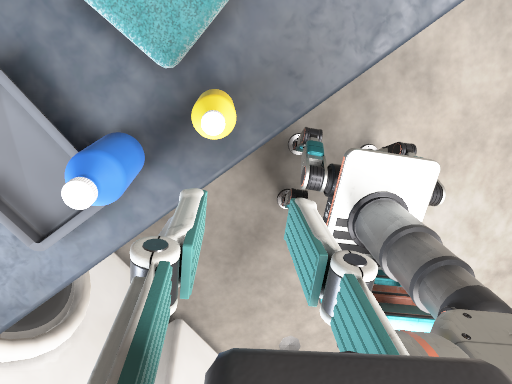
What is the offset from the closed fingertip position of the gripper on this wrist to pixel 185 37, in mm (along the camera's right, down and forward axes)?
(-111, -269, 406)

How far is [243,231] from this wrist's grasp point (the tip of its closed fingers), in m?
1.541

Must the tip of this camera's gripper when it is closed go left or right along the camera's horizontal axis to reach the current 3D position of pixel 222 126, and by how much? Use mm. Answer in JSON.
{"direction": "left", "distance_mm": 43}

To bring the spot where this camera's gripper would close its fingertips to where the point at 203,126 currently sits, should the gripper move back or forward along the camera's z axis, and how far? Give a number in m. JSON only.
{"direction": "forward", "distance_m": 0.326}

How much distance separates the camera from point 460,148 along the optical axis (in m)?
1.657

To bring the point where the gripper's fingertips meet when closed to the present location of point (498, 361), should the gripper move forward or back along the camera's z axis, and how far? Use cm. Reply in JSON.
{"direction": "forward", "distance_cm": 26.8}

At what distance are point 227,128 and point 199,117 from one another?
45 millimetres

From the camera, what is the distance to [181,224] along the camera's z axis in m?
0.141

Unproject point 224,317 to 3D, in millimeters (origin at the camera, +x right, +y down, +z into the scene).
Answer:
(-165, 656, 1862)

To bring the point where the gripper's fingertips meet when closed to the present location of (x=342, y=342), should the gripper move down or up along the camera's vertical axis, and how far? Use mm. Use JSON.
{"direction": "down", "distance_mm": 31}

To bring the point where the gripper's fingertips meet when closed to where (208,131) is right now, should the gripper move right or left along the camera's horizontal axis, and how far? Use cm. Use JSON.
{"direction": "left", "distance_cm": 6.3}

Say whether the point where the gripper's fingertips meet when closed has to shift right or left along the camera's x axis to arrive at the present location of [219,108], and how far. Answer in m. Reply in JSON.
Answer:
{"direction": "left", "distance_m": 0.050}

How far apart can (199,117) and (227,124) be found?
0.140 feet

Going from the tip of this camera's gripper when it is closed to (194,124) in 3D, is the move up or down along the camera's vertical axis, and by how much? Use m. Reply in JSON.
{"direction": "up", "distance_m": 0.122}

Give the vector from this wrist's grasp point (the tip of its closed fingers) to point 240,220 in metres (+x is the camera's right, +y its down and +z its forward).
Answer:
(-0.069, 0.116, 1.509)

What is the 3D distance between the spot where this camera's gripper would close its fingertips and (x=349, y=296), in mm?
68

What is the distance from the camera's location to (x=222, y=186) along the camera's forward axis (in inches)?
63.59

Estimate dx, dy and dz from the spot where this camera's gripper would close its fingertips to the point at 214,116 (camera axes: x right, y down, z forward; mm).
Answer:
(-54, -123, 323)

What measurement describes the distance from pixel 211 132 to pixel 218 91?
0.134 m

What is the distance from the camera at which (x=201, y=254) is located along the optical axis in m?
1.724
